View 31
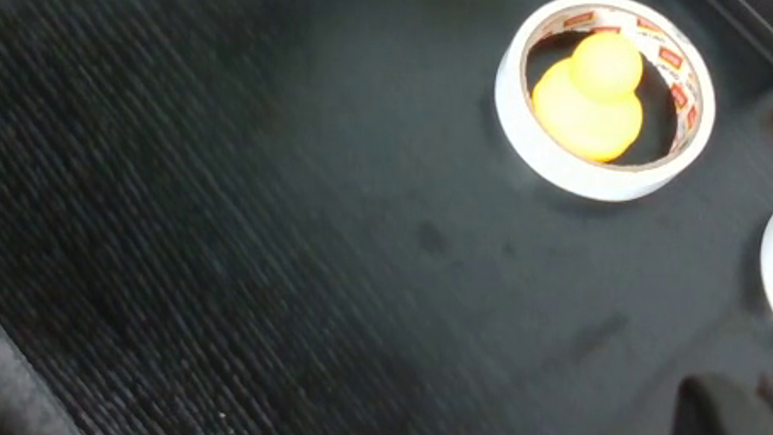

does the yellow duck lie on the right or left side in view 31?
right
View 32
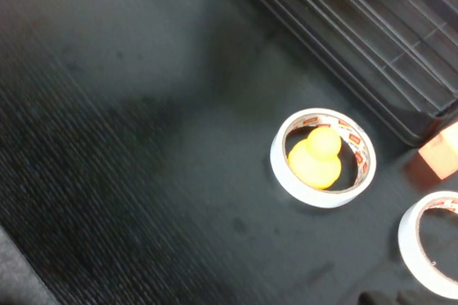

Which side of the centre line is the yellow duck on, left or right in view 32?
right
